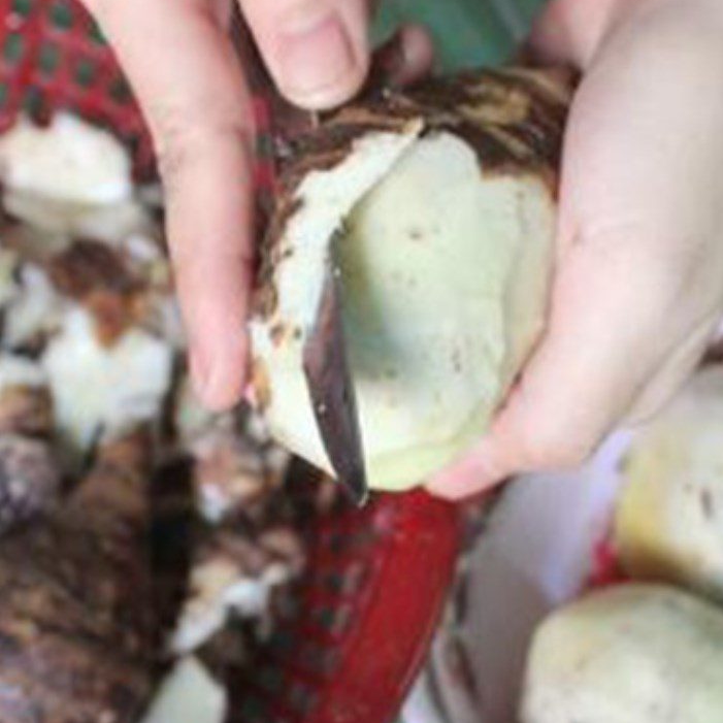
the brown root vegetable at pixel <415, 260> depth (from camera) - 51.3 centimeters
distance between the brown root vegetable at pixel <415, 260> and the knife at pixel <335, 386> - 4.7 centimeters
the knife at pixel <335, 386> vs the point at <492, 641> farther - the point at <492, 641>
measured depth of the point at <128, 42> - 58.1 centimeters
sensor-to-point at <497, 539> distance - 68.1 centimeters
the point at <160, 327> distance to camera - 66.7 centimeters
